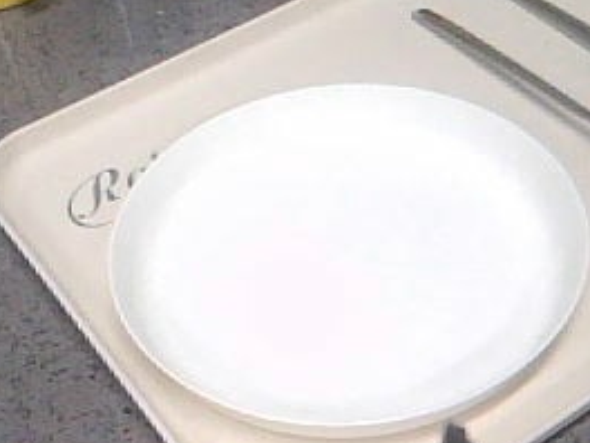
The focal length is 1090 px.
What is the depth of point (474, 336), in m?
0.40
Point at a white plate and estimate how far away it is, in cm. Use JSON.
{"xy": [345, 260], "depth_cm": 43.2}
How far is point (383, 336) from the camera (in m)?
0.40
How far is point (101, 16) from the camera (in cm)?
58.2
